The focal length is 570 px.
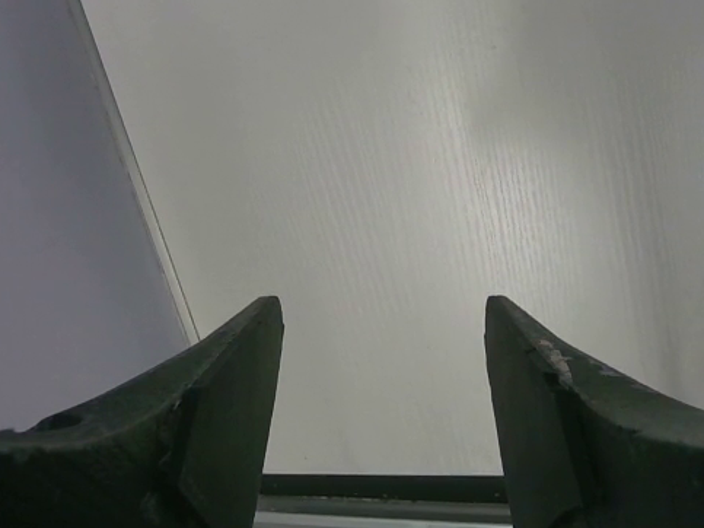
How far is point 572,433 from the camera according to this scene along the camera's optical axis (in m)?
0.08

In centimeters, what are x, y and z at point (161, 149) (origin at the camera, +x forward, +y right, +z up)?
(37.8, -12.5, 7.6)

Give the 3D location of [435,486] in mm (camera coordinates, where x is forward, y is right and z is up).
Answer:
(409, 60, -158)

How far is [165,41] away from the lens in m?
0.35

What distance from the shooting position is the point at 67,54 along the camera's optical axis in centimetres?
37.2

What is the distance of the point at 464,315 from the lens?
1.135 ft

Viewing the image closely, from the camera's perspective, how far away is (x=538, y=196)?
0.994 ft

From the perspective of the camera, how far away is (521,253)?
31.9 centimetres

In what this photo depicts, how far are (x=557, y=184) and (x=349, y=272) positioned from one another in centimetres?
13.8

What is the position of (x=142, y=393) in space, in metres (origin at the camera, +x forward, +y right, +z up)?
(0.089, -0.031, -0.019)

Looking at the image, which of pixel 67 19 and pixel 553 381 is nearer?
pixel 553 381

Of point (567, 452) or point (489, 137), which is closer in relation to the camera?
point (567, 452)

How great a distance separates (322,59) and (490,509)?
321 millimetres

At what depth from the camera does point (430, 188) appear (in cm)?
32.3

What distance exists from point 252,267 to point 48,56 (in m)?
0.19

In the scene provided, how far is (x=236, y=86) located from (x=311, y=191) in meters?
0.08

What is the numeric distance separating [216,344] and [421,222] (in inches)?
9.28

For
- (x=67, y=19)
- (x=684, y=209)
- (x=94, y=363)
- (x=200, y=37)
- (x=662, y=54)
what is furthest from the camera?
(x=94, y=363)

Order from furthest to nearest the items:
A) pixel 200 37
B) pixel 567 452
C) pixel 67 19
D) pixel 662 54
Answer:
pixel 67 19 > pixel 200 37 > pixel 662 54 > pixel 567 452

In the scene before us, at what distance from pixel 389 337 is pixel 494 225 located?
4.08 inches

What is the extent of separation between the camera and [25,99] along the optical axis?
1.228ft

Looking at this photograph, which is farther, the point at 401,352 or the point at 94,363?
the point at 94,363

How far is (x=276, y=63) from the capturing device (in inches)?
12.88
